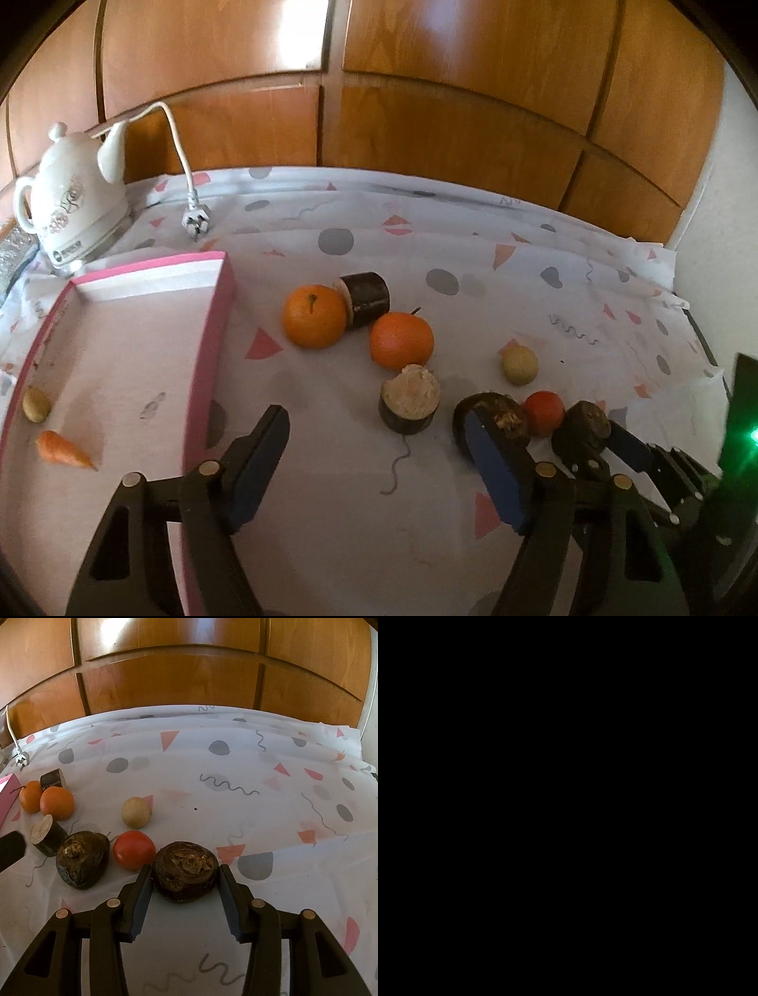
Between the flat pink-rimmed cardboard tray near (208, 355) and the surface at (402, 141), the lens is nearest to the flat pink-rimmed cardboard tray near (208, 355).
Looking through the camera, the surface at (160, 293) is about 19.0 cm away.
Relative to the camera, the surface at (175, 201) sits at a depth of 31.3 cm.
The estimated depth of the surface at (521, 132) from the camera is 32.2 cm.
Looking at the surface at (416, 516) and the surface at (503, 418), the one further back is the surface at (503, 418).
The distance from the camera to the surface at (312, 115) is 30.7 cm.
